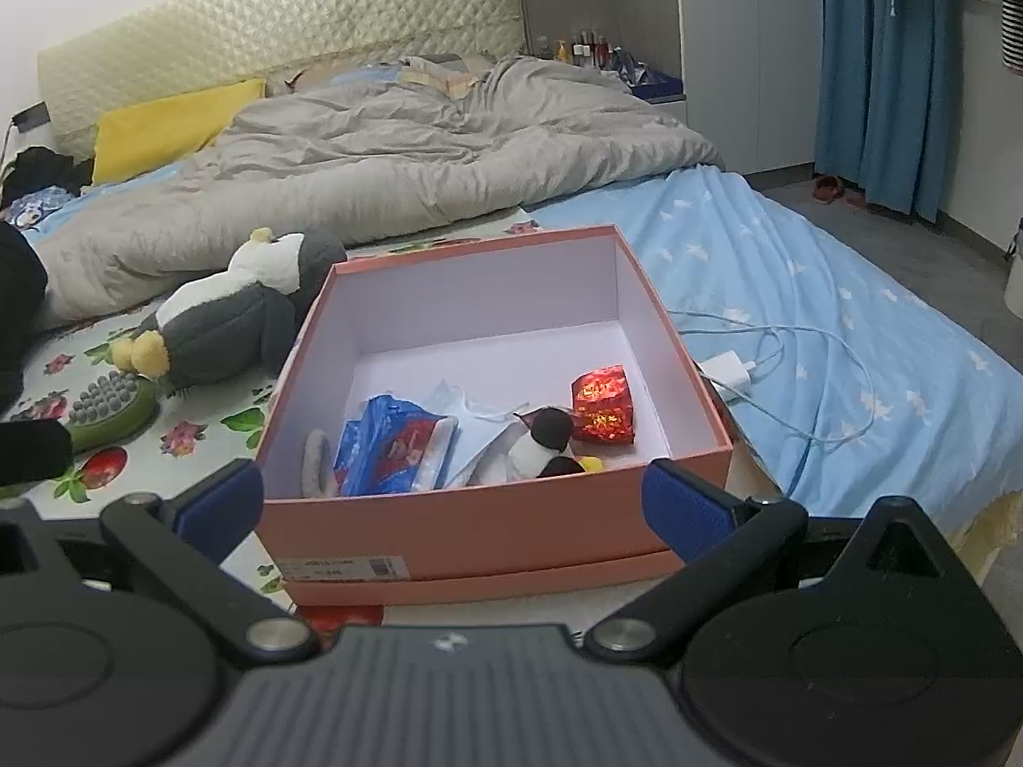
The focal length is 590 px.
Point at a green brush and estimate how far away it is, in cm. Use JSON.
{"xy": [118, 403], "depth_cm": 59.5}
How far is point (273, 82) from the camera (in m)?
1.915
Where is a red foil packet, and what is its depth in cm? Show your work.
Position in the image: (601, 392)
Opposite edges: (572, 407), (632, 404)
Span in the image = √((632 - 572)² + (407 - 404)²) = 60 px
True span ≈ 5.3 cm
Depth = focal length · true span / span in the image = 590 · 5.3 / 60 = 52.1 cm
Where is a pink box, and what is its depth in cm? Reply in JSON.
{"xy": [508, 320], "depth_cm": 65.1}
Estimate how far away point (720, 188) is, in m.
0.904
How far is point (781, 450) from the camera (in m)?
0.420
